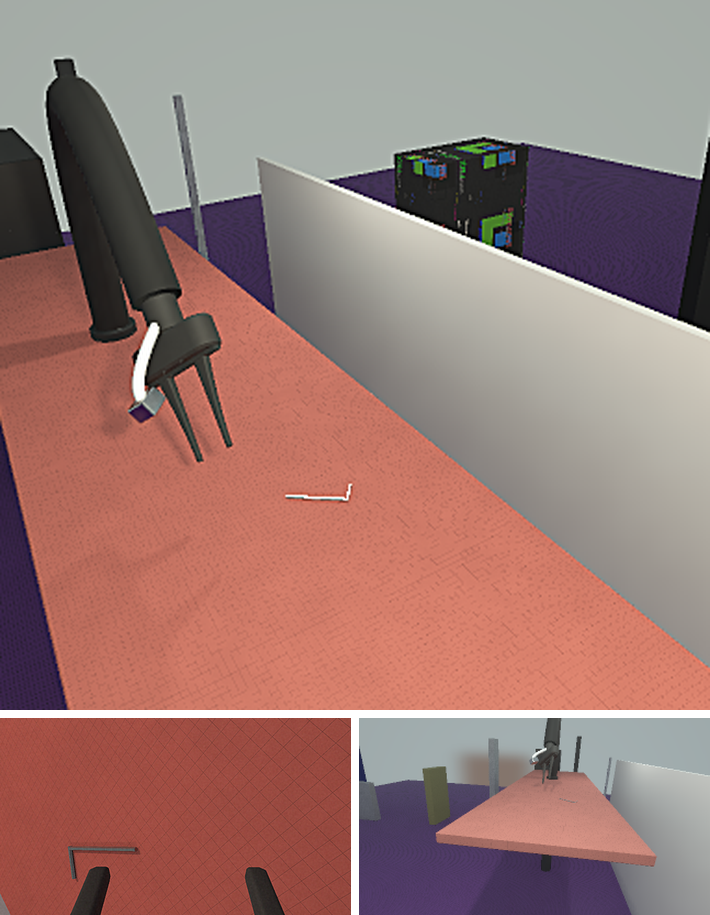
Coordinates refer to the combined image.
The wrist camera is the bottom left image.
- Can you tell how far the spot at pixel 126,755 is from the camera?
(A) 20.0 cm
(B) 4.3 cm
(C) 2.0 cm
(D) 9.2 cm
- (A)
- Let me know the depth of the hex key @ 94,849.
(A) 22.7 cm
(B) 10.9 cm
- (A)
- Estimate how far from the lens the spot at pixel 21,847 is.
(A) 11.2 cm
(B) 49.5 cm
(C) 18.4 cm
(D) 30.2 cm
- (D)
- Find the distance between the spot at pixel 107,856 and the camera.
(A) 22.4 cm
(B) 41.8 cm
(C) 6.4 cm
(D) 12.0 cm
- (A)
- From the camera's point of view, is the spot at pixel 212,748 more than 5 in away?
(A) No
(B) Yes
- (B)
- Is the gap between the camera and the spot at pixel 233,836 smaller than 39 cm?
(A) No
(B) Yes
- (B)
